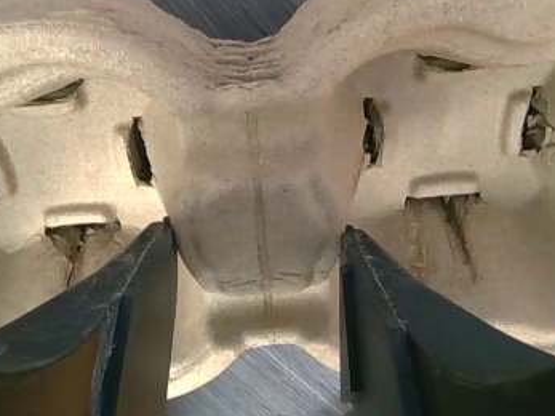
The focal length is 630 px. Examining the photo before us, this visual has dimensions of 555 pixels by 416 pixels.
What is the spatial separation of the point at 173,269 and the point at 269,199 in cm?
2.6

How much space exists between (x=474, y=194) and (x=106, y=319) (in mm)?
131

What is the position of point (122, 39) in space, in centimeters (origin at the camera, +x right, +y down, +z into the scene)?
(-2.9, -3.2, 11.5)

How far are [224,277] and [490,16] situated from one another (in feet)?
0.27

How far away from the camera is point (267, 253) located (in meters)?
0.14

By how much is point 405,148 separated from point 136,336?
101mm

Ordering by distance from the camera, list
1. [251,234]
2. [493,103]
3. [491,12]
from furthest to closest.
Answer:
[493,103]
[251,234]
[491,12]

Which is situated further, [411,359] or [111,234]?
[111,234]

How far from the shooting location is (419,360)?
0.08 m

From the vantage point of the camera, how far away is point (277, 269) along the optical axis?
147 mm

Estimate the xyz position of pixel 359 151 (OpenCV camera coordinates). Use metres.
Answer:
(0.021, -0.015, 0.159)

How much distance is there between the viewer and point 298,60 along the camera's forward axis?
0.12 metres

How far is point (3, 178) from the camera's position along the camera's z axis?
6.68 inches

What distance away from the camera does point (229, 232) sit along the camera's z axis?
141 mm

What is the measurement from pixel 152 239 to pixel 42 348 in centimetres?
5.5

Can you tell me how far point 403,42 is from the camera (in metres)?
0.12

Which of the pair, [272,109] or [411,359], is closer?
[411,359]

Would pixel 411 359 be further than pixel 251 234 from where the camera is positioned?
No

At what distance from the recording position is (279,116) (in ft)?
0.41

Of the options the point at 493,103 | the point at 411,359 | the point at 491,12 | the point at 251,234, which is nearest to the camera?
the point at 411,359

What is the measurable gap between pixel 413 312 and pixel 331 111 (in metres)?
0.06

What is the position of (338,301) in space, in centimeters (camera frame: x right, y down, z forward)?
(1.5, 2.3, 15.8)

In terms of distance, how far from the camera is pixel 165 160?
144 mm
